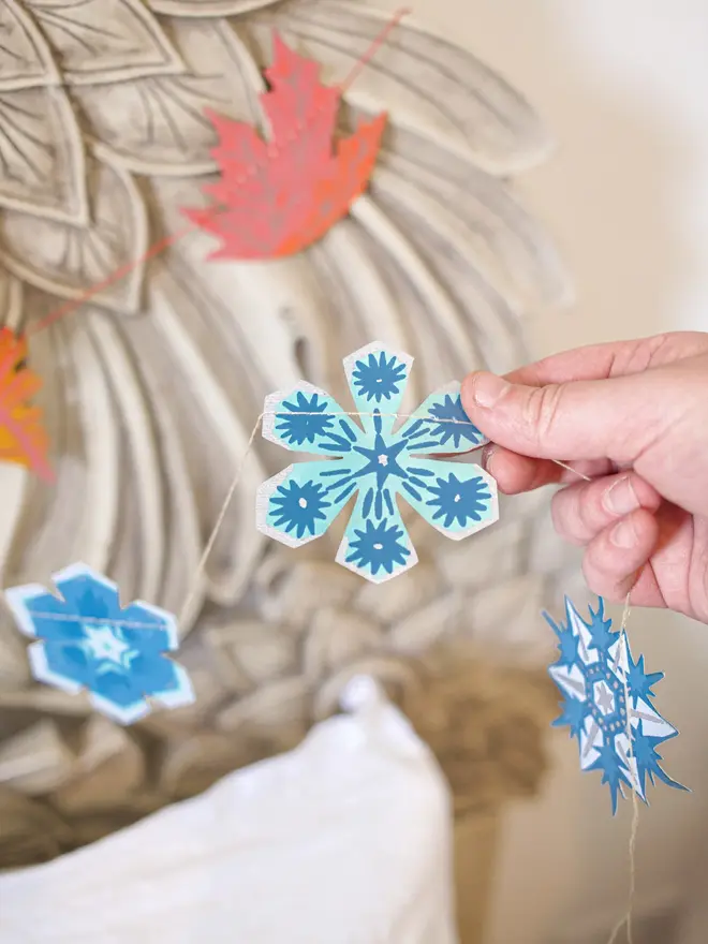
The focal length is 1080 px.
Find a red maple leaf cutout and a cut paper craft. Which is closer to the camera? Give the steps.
Red maple leaf cutout: at (285, 166), depth ≈ 45.0 cm
Cut paper craft: at (372, 466), depth ≈ 35.2 cm
Compare the depths: 35.2 < 45.0
Closer to the camera: cut paper craft
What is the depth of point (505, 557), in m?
0.505
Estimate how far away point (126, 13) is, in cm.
42.8
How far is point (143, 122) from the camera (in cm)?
43.9
